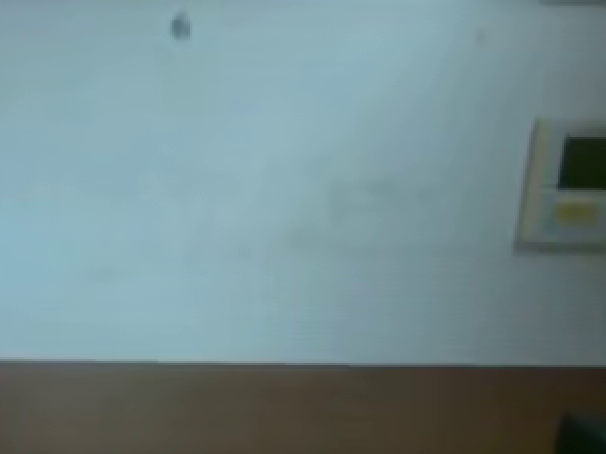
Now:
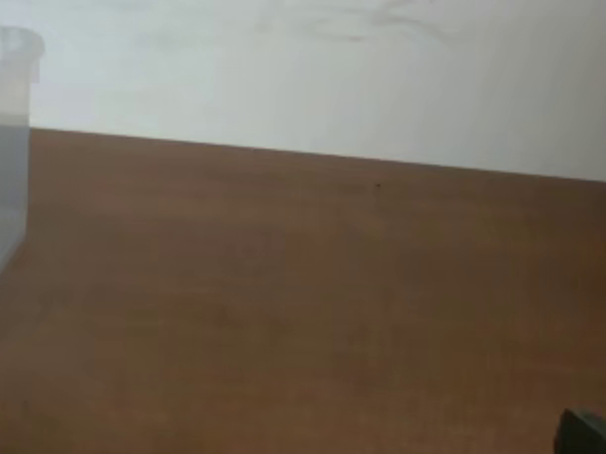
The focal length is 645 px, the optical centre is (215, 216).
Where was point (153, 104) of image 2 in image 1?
[97, 330]
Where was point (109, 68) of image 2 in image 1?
[55, 301]
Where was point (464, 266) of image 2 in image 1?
out of view
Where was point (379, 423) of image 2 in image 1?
out of view
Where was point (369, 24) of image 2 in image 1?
[284, 248]
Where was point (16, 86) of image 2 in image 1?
out of view
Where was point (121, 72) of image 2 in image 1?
[66, 304]
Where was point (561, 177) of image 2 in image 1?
[475, 365]
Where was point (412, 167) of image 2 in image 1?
[341, 368]
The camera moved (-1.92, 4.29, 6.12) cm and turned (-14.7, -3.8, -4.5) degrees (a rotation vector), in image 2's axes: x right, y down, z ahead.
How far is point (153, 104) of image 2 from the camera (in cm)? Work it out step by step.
Match in image 1: (97, 330)
Lens distortion: small
Without the rotation = (97, 330) rotated by (14.7, 3.8, 4.5) degrees = (140, 155)
Disparity in y = 155 - 104 = 51 px
Pixels from centre = 155 - 216 = -61 px
Depth = (focal length × move down - pixels from centre × move ahead) / disparity = (645 × 4.29 - (-61) × 6.12) / 51 = (2767.05 - (-373.32)) / 51 = 3140.37 / 51 = 61.6 cm
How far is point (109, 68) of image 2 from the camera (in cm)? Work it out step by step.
Match in image 1: (55, 301)
Lens distortion: small
Without the rotation = (55, 301) rotated by (14.7, 3.8, 4.5) degrees = (100, 124)
Disparity in y = 124 - 68 = 56 px
Pixels from centre = 124 - 216 = -92 px
Depth = (focal length × move down - pixels from centre × move ahead) / disparity = (645 × 4.29 - (-92) × 6.12) / 56 = (2767.05 - (-563.04)) / 56 = 3330.09 / 56 = 59.5 cm
